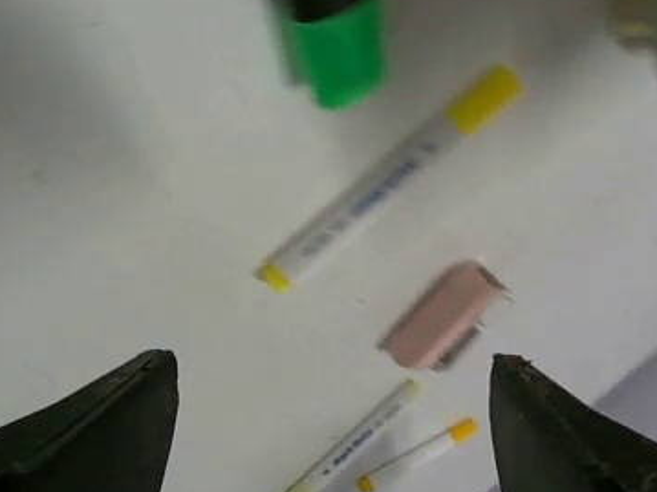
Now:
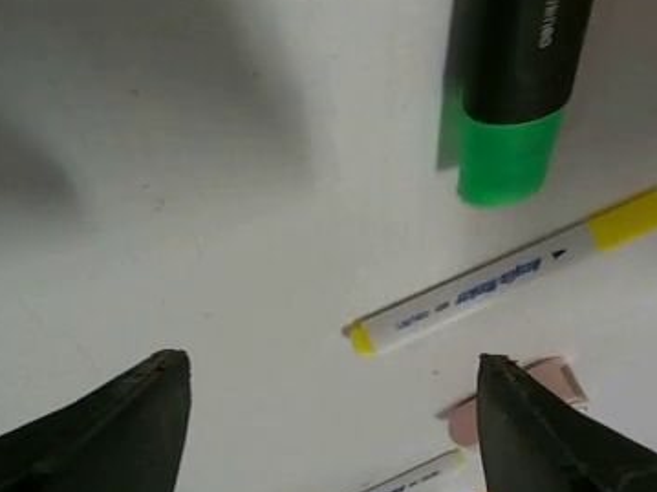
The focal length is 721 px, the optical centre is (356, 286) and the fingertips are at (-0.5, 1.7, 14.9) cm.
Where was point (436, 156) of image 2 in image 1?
[286, 71]
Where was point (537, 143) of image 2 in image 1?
[364, 32]
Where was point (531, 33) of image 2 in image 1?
out of view
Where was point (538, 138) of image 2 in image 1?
[364, 26]
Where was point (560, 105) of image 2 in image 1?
out of view
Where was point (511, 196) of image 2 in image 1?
[360, 91]
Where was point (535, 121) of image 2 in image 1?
[351, 9]
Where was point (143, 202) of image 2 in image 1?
[20, 174]
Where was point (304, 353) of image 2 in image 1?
[228, 306]
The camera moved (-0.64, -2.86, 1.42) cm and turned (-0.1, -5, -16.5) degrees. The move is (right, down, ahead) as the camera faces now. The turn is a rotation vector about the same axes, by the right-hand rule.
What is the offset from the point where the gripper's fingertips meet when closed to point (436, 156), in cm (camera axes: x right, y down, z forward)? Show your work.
In image 1: (286, 71)
Lens distortion: small
Without the rotation = (286, 71) rotated by (0.1, 5, 16.5) degrees = (412, 68)
Parallax in y = 68 - 156 = -88 px
Pixels from centre = 68 - 286 = -218 px
Depth = (focal length × move down - pixels from centre × move ahead) / parallax = (721 × (-2.86) - (-218) × 1.42) / (-88) = (-2062.06 - (-309.56)) / (-88) = -1752.5 / (-88) = 19.9 cm
Right of the camera = (x - centre x) × depth / focal length = (436 - 356) × 19.9 / 721 = 2.2 cm
Down from the camera = (y - centre y) × depth / focal length = (156 - 286) × 19.9 / 721 = -3.6 cm
Offset = (right, down, depth) - fingertips = (2.2, -3.6, 19.9) - (-0.5, 1.7, 14.9) = (2.7, -5.3, 5.0) cm
Would the fingertips close on that exact spot? no
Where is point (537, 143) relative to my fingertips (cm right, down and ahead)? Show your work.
In image 1: (364, 32)
Lens distortion: small
Without the rotation = (364, 32) rotated by (0.1, 5, 16.5) degrees = (499, 50)
Parallax in y = 50 - 143 = -93 px
Pixels from centre = 50 - 286 = -236 px
Depth = (focal length × move down - pixels from centre × move ahead) / parallax = (721 × (-2.86) - (-236) × 1.42) / (-93) = (-2062.06 - (-335.12)) / (-93) = -1726.94 / (-93) = 18.6 cm
Right of the camera = (x - centre x) × depth / focal length = (537 - 356) × 18.6 / 721 = 4.7 cm
Down from the camera = (y - centre y) × depth / focal length = (143 - 286) × 18.6 / 721 = -3.7 cm
Offset = (right, down, depth) - fingertips = (4.7, -3.7, 18.6) - (-0.5, 1.7, 14.9) = (5.2, -5.4, 3.7) cm
Would the fingertips close on that exact spot? no
